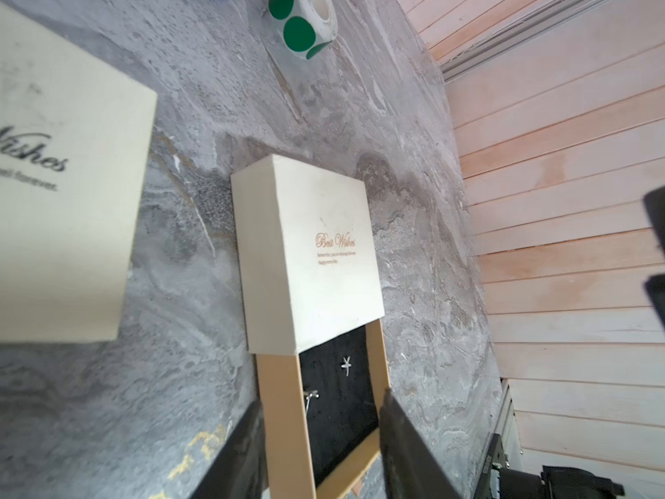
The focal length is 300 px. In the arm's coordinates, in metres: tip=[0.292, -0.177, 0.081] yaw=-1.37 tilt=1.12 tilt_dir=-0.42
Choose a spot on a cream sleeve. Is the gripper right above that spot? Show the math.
Cream sleeve: pixel (310, 255)
Going straight down, the gripper lands at: (209, 393)
Gap right in the picture ≈ 0.027 m
Gap up in the picture ≈ 0.061 m
Picture right, in the arm's axes = (cos(yaw), sin(yaw)) = (cos(-1.37), sin(-1.37)) = (0.199, -0.980)
Picture up, in the arm's axes = (-sin(yaw), cos(yaw)) = (0.980, 0.199)
Move = gap right × picture right + gap up × picture up = 0.027 × (0.199, -0.980) + 0.061 × (0.980, 0.199) = (0.065, -0.014) m
Target = tip + move = (0.292, -0.177) + (0.065, -0.014) = (0.357, -0.191) m
Distance to move = √(0.065² + (-0.014)²) = 0.066 m
Lined up (within 0.02 m)? 0.066 ≥ 0.02, so no
